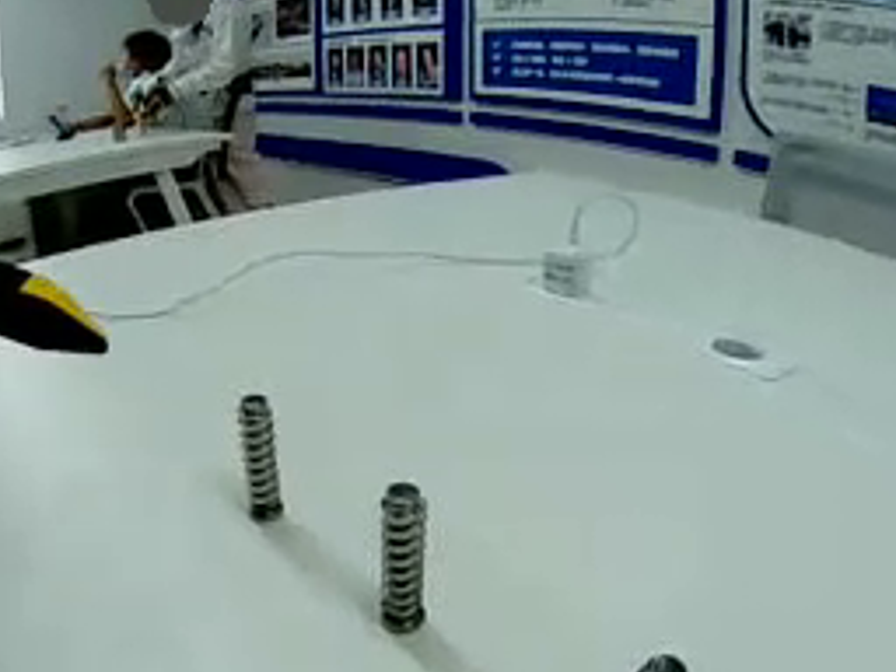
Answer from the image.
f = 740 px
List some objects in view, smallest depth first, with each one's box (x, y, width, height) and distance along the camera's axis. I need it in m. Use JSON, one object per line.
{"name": "metal spring", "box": [382, 483, 45, 151], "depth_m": 0.248}
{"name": "metal spring", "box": [238, 396, 46, 126], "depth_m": 0.313}
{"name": "white power adapter", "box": [539, 248, 59, 53], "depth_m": 0.606}

